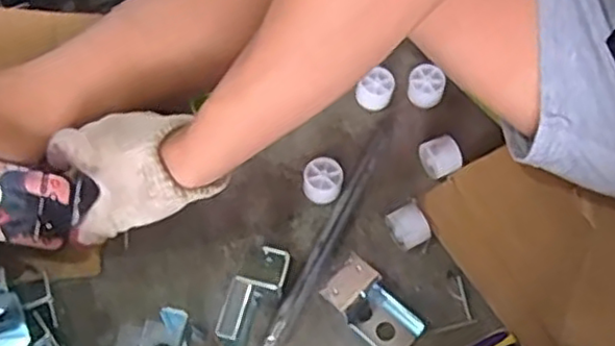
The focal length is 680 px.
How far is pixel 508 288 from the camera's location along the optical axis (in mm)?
580

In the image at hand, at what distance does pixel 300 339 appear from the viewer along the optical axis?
55.3 cm

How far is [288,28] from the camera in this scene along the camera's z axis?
1.409 ft

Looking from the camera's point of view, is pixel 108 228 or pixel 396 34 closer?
pixel 396 34

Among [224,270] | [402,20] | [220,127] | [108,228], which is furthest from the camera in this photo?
[224,270]

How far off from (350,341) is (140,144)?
9.08 inches

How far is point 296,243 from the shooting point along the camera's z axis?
0.599m

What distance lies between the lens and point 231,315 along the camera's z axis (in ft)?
1.727

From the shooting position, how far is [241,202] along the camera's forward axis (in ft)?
2.022

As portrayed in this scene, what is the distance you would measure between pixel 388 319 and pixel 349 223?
9.1cm

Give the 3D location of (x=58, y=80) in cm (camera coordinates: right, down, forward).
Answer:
(-21.3, -7.9, 58.6)

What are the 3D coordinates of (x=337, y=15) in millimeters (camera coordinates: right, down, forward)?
(18, -96, 413)

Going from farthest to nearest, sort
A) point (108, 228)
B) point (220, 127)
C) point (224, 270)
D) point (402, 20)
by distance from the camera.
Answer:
1. point (224, 270)
2. point (108, 228)
3. point (220, 127)
4. point (402, 20)

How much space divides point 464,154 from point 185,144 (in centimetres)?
27.8

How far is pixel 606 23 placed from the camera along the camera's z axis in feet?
1.652

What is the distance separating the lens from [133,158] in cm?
50.2

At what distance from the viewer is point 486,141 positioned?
63.9 cm

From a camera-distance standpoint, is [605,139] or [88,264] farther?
[88,264]

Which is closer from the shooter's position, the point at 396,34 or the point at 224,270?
the point at 396,34

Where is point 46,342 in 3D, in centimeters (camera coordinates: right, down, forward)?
(-19.4, 12.6, 50.9)

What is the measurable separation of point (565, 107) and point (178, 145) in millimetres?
293

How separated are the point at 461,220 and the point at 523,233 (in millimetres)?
55
